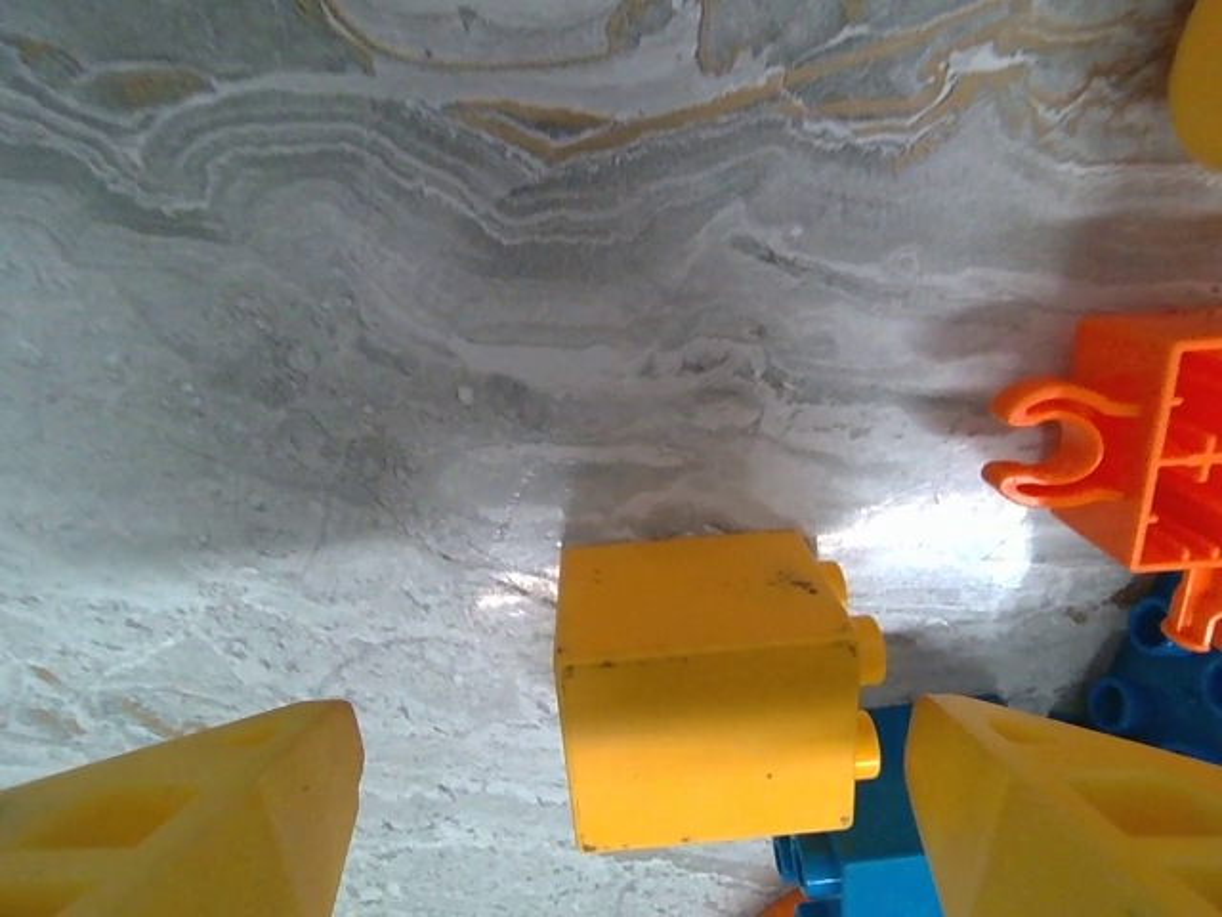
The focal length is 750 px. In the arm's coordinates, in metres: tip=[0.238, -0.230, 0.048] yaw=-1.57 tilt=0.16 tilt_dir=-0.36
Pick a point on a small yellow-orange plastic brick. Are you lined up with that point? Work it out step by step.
Small yellow-orange plastic brick: pixel (703, 684)
Where the gripper would land: (629, 726)
Offset right in the image ≈ 0.009 m
Offset up in the image ≈ 0.006 m
Image right, in the arm's axes = (cos(yaw), sin(yaw)) = (cos(-1.57), sin(-1.57)) = (0.001, -1.000)
Image up, in the arm's axes = (-sin(yaw), cos(yaw)) = (1.000, 0.001)
Move = offset right · image right + offset up · image up = 0.009 · (0.001, -1.000) + 0.006 · (1.000, 0.001) = (0.006, -0.009) m
Target = tip + move = (0.238, -0.230) + (0.006, -0.009) = (0.244, -0.239) m
Length of the move = √(0.006² + (-0.009)²) = 0.011 m
Lined up (within 0.02 m)? 0.011 < 0.02, so yes
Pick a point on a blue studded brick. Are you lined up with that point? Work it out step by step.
Blue studded brick: pixel (1165, 688)
Where the gripper would land: (629, 726)
Offset right in the image ≈ 0.087 m
Offset up in the image ≈ -0.010 m (as if seen from straight overhead; perspective puts the point's pixel above the landing spot)
Image right, in the arm's axes = (cos(yaw), sin(yaw)) = (cos(-1.57), sin(-1.57)) = (0.001, -1.000)
Image up, in the arm's axes = (-sin(yaw), cos(yaw)) = (1.000, 0.001)
Move = offset right · image right + offset up · image up = 0.087 · (0.001, -1.000) + (-0.010) · (1.000, 0.001) = (-0.010, -0.087) m
Target = tip + move = (0.238, -0.230) + (-0.010, -0.087) = (0.228, -0.317) m
Length of the move = √((-0.010)² + (-0.087)²) = 0.088 m
Lined up (within 0.02 m)? 0.088 ≥ 0.02, so no
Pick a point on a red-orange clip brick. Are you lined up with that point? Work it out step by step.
Red-orange clip brick: pixel (1127, 459)
Where the gripper would land: (629, 726)
Offset right in the image ≈ 0.065 m
Offset up in the image ≈ 0.032 m
Image right, in the arm's axes = (cos(yaw), sin(yaw)) = (cos(-1.57), sin(-1.57)) = (0.001, -1.000)
Image up, in the arm's axes = (-sin(yaw), cos(yaw)) = (1.000, 0.001)
Move = offset right · image right + offset up · image up = 0.065 · (0.001, -1.000) + 0.032 · (1.000, 0.001) = (0.032, -0.065) m
Target = tip + move = (0.238, -0.230) + (0.032, -0.065) = (0.270, -0.295) m
Length of the move = √(0.032² + (-0.065)²) = 0.072 m
Lined up (within 0.02 m)? 0.072 ≥ 0.02, so no
